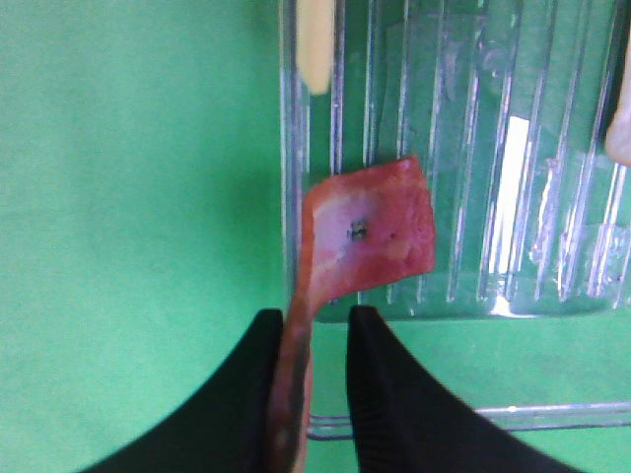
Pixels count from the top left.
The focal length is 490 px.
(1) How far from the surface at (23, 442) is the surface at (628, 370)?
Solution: 24.1 cm
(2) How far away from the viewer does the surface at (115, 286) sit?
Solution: 17.1 cm
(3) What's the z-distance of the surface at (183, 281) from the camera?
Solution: 17.2 cm
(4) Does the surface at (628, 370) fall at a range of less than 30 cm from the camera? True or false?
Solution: true
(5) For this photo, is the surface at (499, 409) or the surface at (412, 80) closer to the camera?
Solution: the surface at (412, 80)
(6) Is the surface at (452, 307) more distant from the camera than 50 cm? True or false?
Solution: false
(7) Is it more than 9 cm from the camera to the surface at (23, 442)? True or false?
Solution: true
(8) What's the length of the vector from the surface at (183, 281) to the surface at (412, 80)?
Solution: 10.3 cm
